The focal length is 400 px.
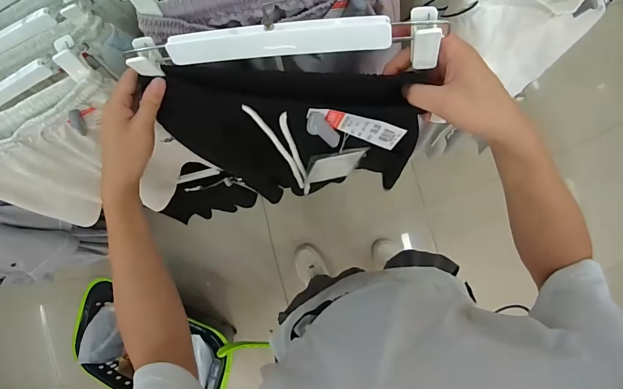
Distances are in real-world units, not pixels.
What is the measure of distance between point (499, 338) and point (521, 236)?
124 millimetres

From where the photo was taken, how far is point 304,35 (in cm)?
29.7

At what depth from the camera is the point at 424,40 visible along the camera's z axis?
0.964 feet

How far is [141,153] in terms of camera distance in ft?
1.204

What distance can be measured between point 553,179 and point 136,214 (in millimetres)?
414

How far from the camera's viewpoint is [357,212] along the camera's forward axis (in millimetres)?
1535

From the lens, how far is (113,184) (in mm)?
360

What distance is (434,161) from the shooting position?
1361 millimetres

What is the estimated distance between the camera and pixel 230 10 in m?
0.394

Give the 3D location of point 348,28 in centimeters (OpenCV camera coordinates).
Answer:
(3.0, -13.0, 29.2)

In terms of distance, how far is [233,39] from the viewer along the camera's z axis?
0.994 feet

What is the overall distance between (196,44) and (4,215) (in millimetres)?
655

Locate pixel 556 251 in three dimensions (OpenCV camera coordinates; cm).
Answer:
(26.8, 7.8, 37.3)

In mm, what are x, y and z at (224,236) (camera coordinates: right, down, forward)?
(-339, 174, 1534)

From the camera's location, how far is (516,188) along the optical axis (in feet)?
1.157
